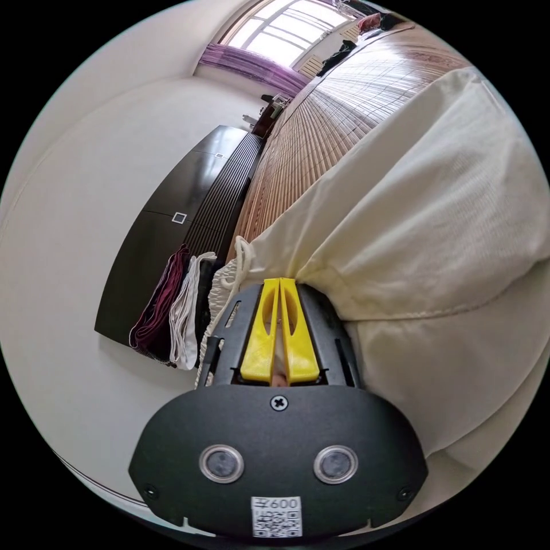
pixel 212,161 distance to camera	52 in.
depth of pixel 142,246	35 in.
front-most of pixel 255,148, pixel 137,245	Pixel 137,245.
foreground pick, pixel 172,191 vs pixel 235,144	Pixel 172,191.
